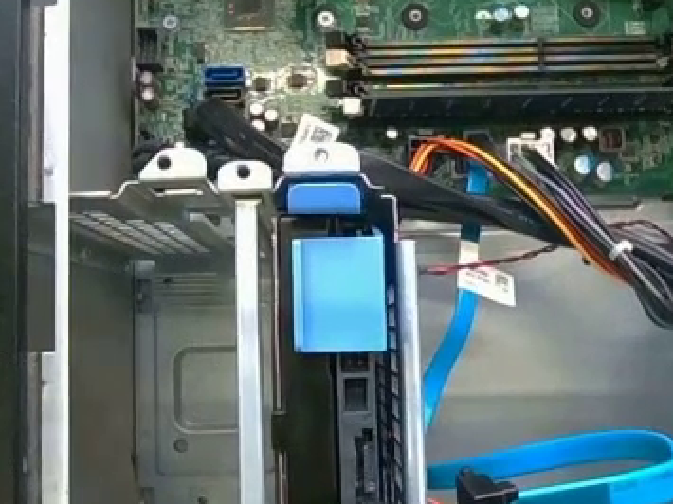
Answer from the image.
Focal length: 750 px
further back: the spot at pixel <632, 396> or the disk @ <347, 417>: The spot at pixel <632, 396>
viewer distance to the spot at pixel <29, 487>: 15.4 cm
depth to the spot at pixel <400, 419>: 17.9 cm
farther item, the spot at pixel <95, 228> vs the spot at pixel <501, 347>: The spot at pixel <501, 347>
